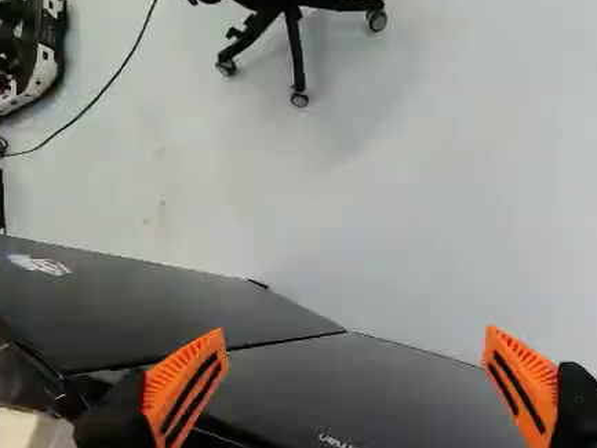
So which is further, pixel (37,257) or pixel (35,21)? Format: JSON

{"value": "pixel (35,21)"}

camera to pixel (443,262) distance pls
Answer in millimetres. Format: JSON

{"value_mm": 914}

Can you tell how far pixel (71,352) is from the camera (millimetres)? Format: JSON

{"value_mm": 314}

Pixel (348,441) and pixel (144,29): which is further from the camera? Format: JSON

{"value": "pixel (144,29)"}

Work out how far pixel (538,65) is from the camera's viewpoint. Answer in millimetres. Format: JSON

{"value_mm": 953}

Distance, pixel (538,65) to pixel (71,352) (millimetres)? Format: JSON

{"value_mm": 1280}

